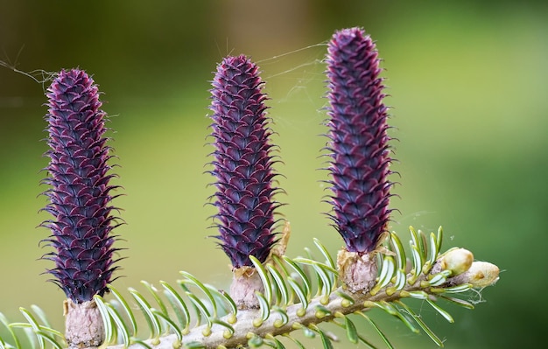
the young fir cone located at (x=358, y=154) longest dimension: 5.1 centimetres
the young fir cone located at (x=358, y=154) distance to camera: 15.2 centimetres
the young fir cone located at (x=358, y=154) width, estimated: 1.1 centimetres
